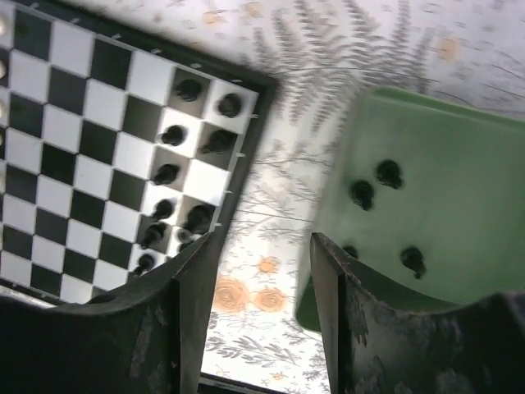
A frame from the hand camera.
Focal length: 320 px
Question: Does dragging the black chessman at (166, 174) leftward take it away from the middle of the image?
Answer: Yes

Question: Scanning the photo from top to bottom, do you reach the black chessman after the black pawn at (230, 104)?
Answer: Yes

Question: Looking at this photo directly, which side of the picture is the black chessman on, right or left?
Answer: Left

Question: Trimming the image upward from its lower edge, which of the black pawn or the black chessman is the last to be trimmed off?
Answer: The black pawn

